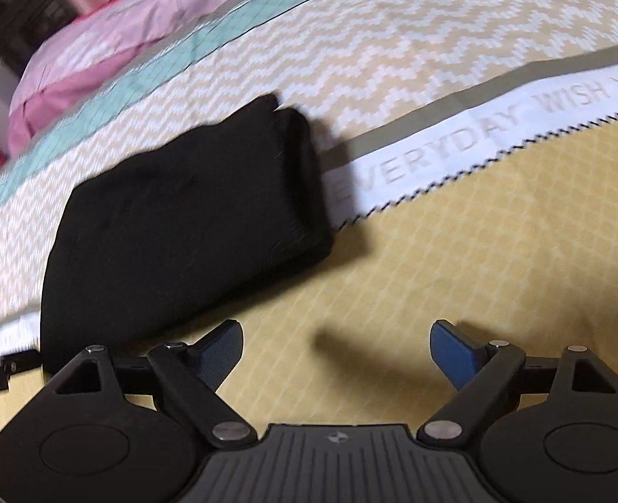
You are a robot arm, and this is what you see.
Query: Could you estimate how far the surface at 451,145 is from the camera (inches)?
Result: about 8.2 inches
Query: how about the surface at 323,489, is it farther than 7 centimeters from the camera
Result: no
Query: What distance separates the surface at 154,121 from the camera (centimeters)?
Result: about 39.0 centimeters
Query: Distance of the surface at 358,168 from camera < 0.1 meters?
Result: no
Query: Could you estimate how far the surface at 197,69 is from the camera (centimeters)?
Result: about 39.8 centimeters
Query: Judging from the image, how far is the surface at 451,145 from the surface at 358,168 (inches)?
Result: about 2.5 inches
